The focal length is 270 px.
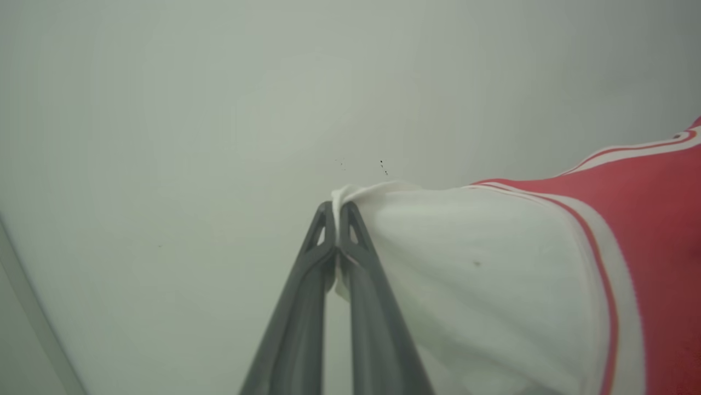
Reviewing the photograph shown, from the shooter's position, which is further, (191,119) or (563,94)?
(563,94)

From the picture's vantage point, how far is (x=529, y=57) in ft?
2.119

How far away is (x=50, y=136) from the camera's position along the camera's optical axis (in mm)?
513

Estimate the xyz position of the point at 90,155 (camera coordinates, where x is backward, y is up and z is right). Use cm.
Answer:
(-51.1, 6.8, -51.4)

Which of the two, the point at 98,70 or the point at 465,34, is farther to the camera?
the point at 465,34

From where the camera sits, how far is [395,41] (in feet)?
2.013

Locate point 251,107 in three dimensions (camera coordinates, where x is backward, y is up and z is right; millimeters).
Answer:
(-573, 177, -210)

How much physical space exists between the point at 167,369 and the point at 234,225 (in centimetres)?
32.9

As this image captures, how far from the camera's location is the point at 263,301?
0.562 m

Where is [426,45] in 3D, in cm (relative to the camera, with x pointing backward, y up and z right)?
(-62.0, 33.8, 18.2)

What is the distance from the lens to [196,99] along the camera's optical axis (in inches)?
20.98

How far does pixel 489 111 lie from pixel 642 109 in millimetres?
457

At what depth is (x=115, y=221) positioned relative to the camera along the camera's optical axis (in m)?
0.536

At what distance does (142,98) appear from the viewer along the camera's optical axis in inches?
20.39

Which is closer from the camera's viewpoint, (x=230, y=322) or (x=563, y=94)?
(x=230, y=322)

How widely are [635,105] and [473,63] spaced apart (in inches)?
18.64

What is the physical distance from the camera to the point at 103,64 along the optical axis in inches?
19.77

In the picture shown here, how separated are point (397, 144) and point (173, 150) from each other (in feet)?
1.554

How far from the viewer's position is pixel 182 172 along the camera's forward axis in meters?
0.556

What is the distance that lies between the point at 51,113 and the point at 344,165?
2.013 ft

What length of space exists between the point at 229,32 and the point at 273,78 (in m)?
0.118
